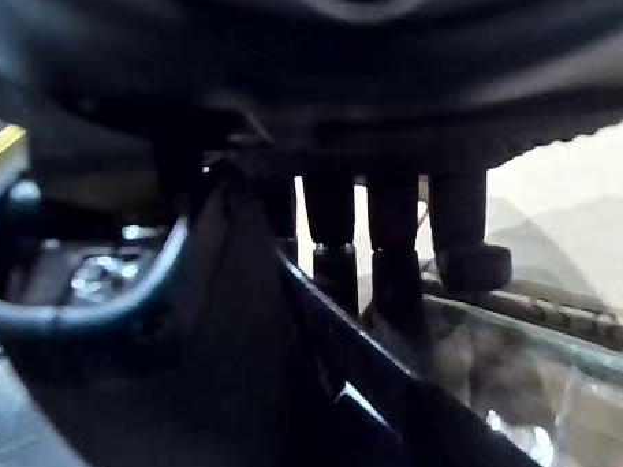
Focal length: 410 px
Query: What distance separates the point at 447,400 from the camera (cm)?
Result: Somewhere near 6.0 cm.
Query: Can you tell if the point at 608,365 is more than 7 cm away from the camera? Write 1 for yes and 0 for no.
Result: 1
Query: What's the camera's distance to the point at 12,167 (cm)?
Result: It's about 6.3 cm away.
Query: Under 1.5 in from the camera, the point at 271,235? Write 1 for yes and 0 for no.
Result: 0
